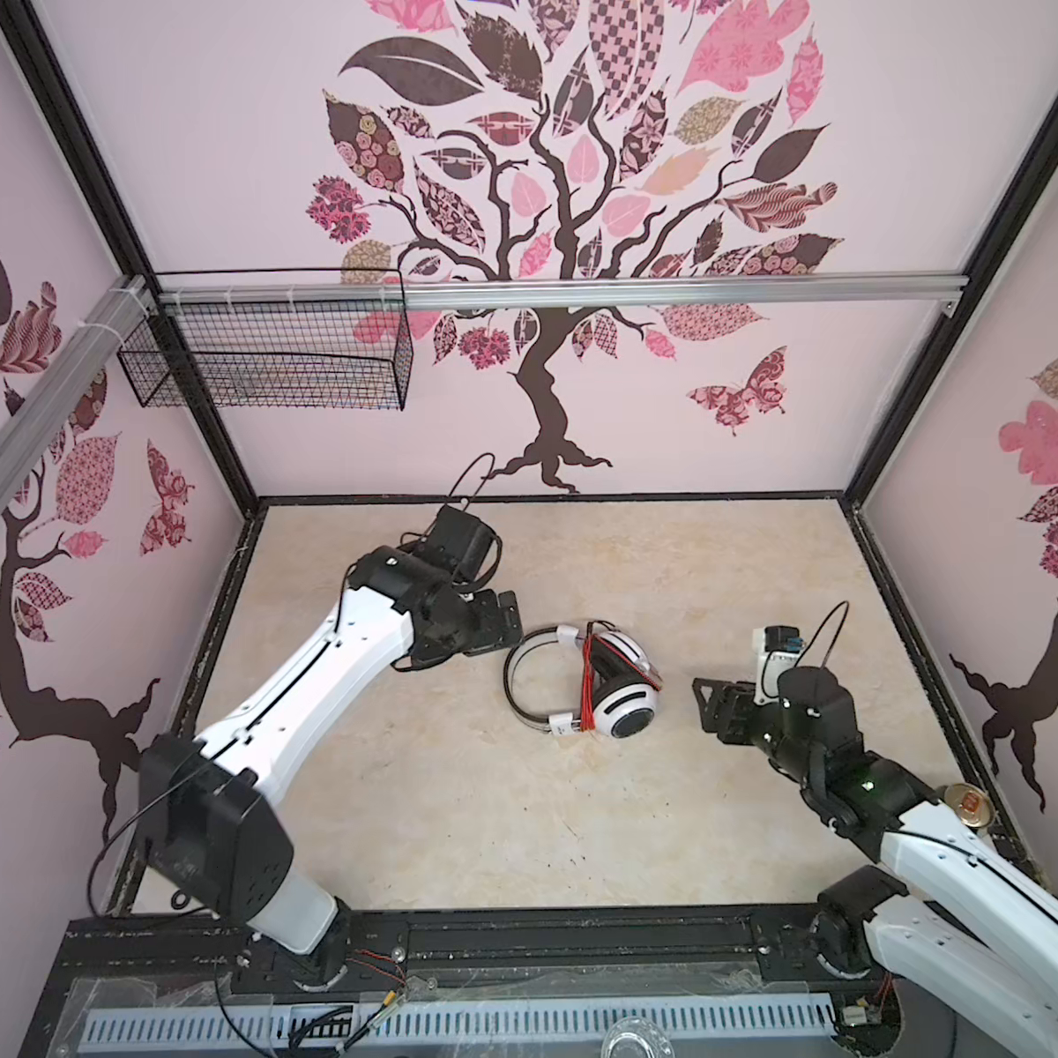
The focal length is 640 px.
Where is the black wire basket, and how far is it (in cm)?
(243, 359), 122.7 cm
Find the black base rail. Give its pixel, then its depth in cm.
(553, 954), 77.1 cm
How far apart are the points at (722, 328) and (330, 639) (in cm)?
82.0
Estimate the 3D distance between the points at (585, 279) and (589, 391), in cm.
20.5
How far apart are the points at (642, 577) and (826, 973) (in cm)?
60.7
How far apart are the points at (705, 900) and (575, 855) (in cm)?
16.8
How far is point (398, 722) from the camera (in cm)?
94.3
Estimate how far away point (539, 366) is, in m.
1.065
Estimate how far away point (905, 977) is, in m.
0.615
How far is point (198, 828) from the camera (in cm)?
45.8
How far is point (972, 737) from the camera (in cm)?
97.9
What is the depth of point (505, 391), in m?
1.104
